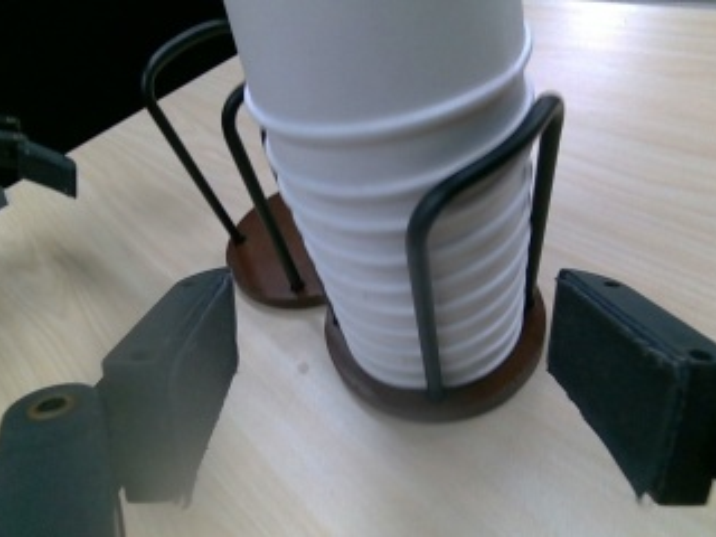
**Question:** Of the two, the cups at (392, 168) and pixel (520, 397), which one is farther back?
**Answer:** Pixel (520, 397).

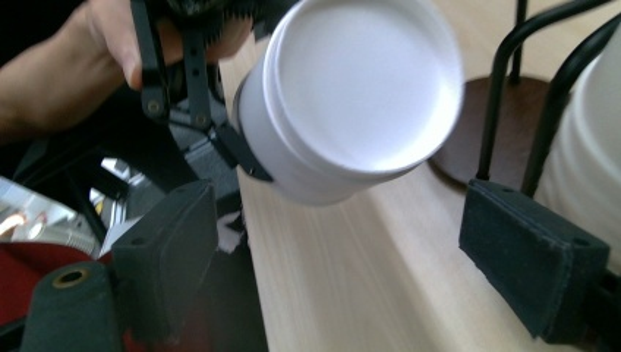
**Question:** Of the two, the held cup at (359, 96) and pixel (425, 254), which one is farther back?
**Answer:** Pixel (425, 254).

